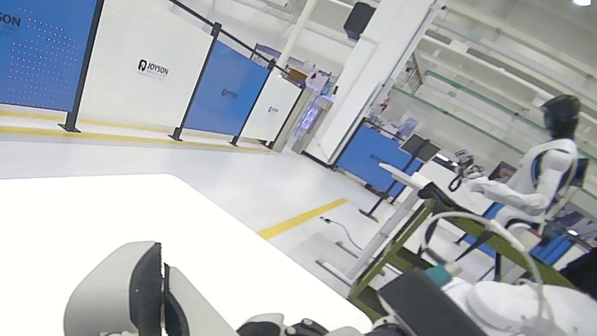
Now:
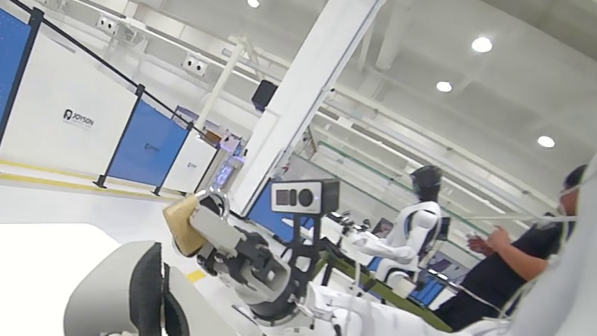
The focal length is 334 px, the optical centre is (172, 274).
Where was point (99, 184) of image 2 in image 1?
[175, 136]
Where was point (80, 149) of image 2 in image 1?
[155, 102]
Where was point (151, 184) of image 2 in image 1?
[229, 134]
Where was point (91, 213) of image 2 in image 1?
[167, 167]
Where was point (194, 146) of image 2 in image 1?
[276, 87]
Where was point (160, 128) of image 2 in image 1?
[238, 70]
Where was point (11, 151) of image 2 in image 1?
[90, 109]
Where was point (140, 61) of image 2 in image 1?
out of view
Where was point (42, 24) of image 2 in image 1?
out of view
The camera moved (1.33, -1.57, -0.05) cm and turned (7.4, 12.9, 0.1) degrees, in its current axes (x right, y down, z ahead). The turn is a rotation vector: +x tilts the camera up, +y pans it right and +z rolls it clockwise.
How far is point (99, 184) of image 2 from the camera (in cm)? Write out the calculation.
In image 1: (175, 136)
Lens distortion: small
Without the rotation = (175, 136) rotated by (-7.4, -12.9, -0.1) degrees = (100, 182)
Disparity in y = 182 - 184 = -2 px, too small to triangulate
Depth ≈ 377.3 cm
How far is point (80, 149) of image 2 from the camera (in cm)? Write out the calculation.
In image 1: (155, 102)
Lens distortion: small
Without the rotation = (155, 102) rotated by (-7.4, -12.9, -0.1) degrees = (80, 149)
Disparity in x = 80 - 80 = 0 px, too small to triangulate
Depth ≈ 329.1 cm
